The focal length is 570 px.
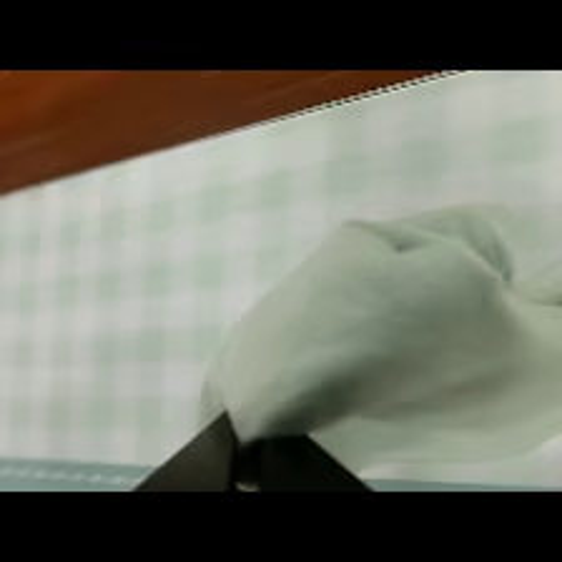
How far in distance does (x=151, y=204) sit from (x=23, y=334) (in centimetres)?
27.6

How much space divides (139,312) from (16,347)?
0.751ft

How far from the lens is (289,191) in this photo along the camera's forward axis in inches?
23.98

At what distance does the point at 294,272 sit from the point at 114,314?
256mm

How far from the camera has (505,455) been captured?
1.562 feet

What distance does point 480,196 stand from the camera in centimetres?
50.8

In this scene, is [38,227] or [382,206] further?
[38,227]

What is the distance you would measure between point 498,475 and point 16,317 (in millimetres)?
651

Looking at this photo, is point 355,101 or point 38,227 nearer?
point 355,101

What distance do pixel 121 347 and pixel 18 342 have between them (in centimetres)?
19.5

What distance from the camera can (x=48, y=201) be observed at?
2.671ft

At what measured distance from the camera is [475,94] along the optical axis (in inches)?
20.55

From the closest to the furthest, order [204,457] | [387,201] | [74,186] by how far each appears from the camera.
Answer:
1. [204,457]
2. [387,201]
3. [74,186]

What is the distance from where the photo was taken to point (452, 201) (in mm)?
521

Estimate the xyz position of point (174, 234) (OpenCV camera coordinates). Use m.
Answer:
(-0.083, -0.093, 0.689)

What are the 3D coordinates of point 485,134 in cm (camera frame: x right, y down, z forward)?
(21.5, -15.9, 51.4)

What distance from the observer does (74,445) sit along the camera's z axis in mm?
736

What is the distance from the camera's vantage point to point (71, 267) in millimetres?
777

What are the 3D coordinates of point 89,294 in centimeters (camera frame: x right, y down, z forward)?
(-20.3, -2.3, 75.4)

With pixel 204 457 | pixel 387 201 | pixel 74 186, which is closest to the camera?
pixel 204 457

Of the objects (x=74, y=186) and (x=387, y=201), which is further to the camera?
(x=74, y=186)

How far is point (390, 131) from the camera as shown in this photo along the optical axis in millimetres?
559

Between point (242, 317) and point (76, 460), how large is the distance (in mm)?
297
